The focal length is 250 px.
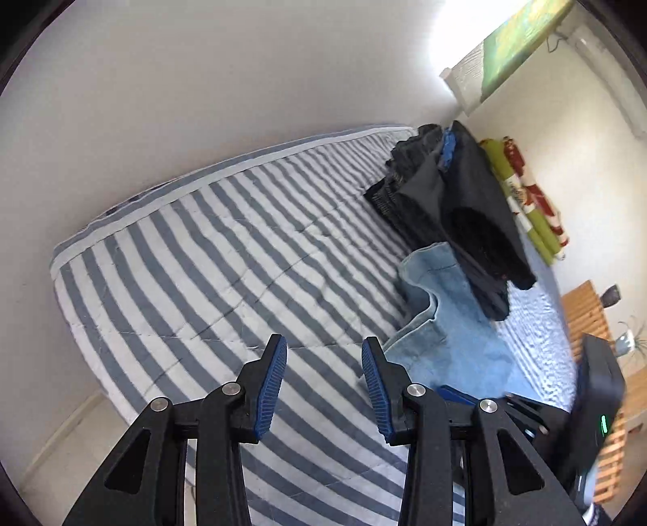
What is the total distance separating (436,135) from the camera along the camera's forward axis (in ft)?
1.076

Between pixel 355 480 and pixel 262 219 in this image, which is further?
pixel 262 219

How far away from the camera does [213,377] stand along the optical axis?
143mm

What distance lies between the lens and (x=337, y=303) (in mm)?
218

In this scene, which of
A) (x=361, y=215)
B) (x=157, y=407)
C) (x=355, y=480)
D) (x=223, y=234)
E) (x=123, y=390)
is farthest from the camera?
(x=361, y=215)

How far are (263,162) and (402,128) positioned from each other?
57.9 centimetres

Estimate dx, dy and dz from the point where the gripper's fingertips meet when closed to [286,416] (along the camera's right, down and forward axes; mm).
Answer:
(-24, 62, 22)

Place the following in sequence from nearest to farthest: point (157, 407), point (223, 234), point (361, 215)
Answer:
point (157, 407), point (223, 234), point (361, 215)

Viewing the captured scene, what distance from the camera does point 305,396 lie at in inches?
6.52

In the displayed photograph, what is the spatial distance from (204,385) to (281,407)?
5.4cm

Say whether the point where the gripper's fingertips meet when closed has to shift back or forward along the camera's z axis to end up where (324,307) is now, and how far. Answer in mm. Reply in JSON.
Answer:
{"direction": "forward", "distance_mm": 79}

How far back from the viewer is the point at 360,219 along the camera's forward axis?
11.55 inches

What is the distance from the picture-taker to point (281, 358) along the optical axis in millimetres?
104

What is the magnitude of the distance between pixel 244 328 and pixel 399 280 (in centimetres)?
17.8

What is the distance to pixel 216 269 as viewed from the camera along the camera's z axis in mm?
181

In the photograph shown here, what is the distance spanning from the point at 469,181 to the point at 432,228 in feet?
0.285

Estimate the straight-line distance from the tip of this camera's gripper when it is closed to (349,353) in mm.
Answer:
78

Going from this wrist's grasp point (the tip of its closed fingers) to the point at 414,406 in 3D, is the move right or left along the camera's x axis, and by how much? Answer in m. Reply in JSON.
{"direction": "right", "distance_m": 0.029}

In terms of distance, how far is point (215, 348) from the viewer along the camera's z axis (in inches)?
6.02

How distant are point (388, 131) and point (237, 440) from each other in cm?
67.3

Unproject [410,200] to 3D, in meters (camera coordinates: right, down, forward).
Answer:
(0.105, -0.088, 0.277)

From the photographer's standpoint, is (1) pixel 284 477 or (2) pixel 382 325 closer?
(1) pixel 284 477

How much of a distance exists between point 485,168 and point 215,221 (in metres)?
0.416

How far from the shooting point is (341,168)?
1.101 ft

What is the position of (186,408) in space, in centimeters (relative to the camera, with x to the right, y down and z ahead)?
(-4.6, 4.5, 6.7)

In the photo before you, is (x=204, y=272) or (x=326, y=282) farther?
(x=326, y=282)

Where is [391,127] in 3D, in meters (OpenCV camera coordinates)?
(0.193, -0.410, 0.594)
